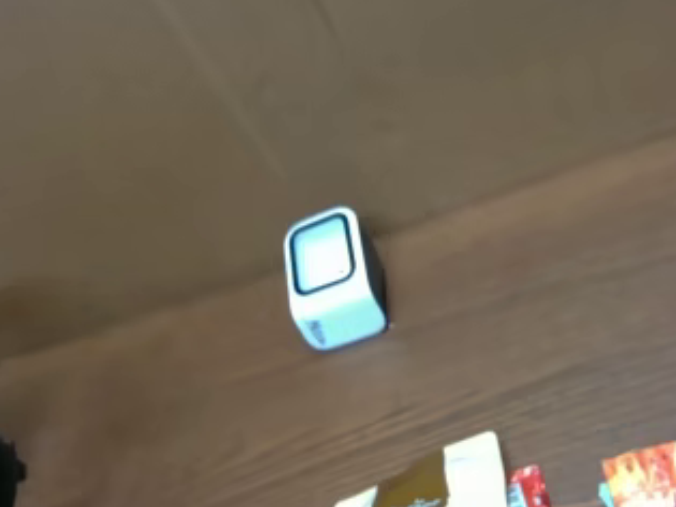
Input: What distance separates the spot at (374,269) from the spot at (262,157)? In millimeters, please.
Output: 182 millimetres
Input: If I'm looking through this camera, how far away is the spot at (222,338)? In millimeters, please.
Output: 855 millimetres
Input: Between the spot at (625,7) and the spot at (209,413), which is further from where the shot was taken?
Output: The spot at (209,413)
